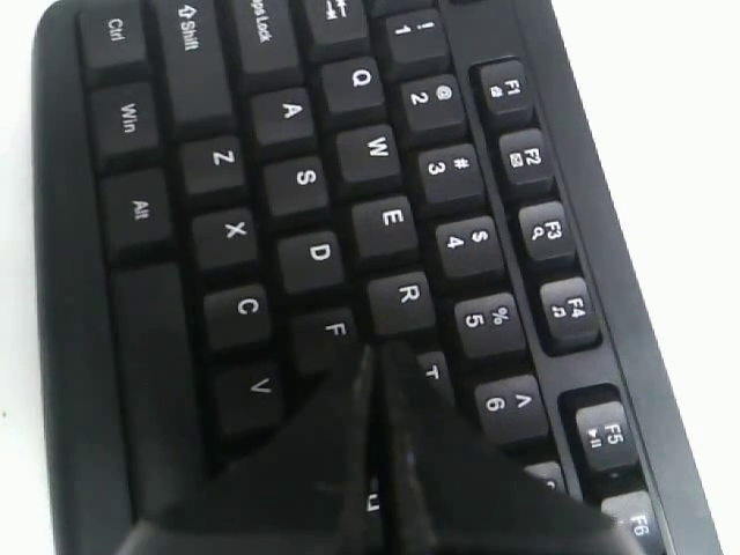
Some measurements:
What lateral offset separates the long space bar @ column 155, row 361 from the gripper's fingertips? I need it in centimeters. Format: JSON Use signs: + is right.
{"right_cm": -5.1}

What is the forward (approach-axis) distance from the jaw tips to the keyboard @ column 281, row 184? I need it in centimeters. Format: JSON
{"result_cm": 3.6}

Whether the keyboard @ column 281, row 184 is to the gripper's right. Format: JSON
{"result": false}

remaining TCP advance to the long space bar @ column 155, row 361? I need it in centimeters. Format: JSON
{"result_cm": 1.5}

